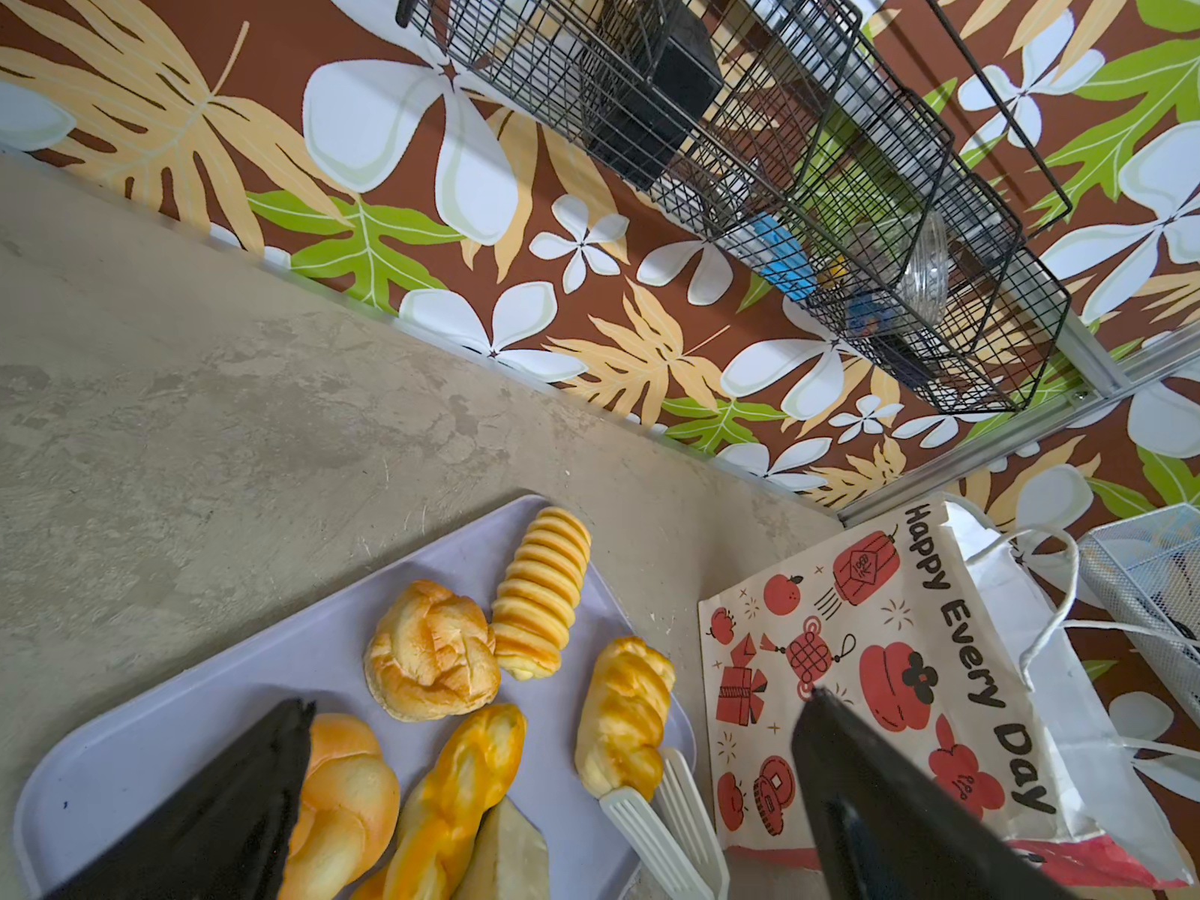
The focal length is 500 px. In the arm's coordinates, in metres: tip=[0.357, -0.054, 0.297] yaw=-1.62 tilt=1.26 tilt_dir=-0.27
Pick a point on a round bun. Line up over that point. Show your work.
Round bun: pixel (431, 670)
Where the gripper would land: (275, 851)
Error right in the picture ≈ 0.055 m
Error up in the picture ≈ 0.087 m
Picture right, in the arm's axes = (cos(yaw), sin(yaw)) = (cos(-1.62), sin(-1.62)) = (-0.049, -0.999)
Picture up, in the arm's axes = (-sin(yaw), cos(yaw)) = (0.999, -0.049)
Move = error right × picture right + error up × picture up = 0.055 × (-0.049, -0.999) + 0.087 × (0.999, -0.049) = (0.084, -0.059) m
New position = tip + move = (0.357, -0.054) + (0.084, -0.059) = (0.441, -0.113) m
Length of the move = √(0.084² + (-0.059)²) = 0.103 m
Lined up already (within 0.02 m)? 0.103 ≥ 0.02, so no
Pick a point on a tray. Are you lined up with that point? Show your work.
Tray: pixel (127, 757)
Where the gripper would land: (275, 851)
Error right in the picture ≈ -0.083 m
Error up in the picture ≈ 0.033 m
Picture right, in the arm's axes = (cos(yaw), sin(yaw)) = (cos(-1.62), sin(-1.62)) = (-0.049, -0.999)
Picture up, in the arm's axes = (-sin(yaw), cos(yaw)) = (0.999, -0.049)
Move = error right × picture right + error up × picture up = -0.083 × (-0.049, -0.999) + 0.033 × (0.999, -0.049) = (0.037, 0.081) m
New position = tip + move = (0.357, -0.054) + (0.037, 0.081) = (0.394, 0.027) m
Length of the move = √(0.037² + 0.081²) = 0.089 m
Lined up (within 0.02 m)? 0.089 ≥ 0.02, so no
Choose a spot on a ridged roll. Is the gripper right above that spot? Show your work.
Ridged roll: pixel (541, 586)
Where the gripper would land: (275, 851)
Error right in the picture ≈ 0.137 m
Error up in the picture ≈ 0.165 m
Picture right, in the arm's axes = (cos(yaw), sin(yaw)) = (cos(-1.62), sin(-1.62)) = (-0.049, -0.999)
Picture up, in the arm's axes = (-sin(yaw), cos(yaw)) = (0.999, -0.049)
Move = error right × picture right + error up × picture up = 0.137 × (-0.049, -0.999) + 0.165 × (0.999, -0.049) = (0.158, -0.145) m
New position = tip + move = (0.357, -0.054) + (0.158, -0.145) = (0.515, -0.199) m
Length of the move = √(0.158² + (-0.145)²) = 0.214 m
Lined up (within 0.02 m)? 0.214 ≥ 0.02, so no
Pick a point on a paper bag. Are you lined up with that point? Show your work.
Paper bag: pixel (866, 620)
Where the gripper would land: (275, 851)
Error right in the picture ≈ 0.360 m
Error up in the picture ≈ 0.141 m
Picture right, in the arm's axes = (cos(yaw), sin(yaw)) = (cos(-1.62), sin(-1.62)) = (-0.049, -0.999)
Picture up, in the arm's axes = (-sin(yaw), cos(yaw)) = (0.999, -0.049)
Move = error right × picture right + error up × picture up = 0.360 × (-0.049, -0.999) + 0.141 × (0.999, -0.049) = (0.123, -0.367) m
New position = tip + move = (0.357, -0.054) + (0.123, -0.367) = (0.480, -0.421) m
Length of the move = √(0.123² + (-0.367)²) = 0.387 m
Lined up (within 0.02 m)? 0.387 ≥ 0.02, so no
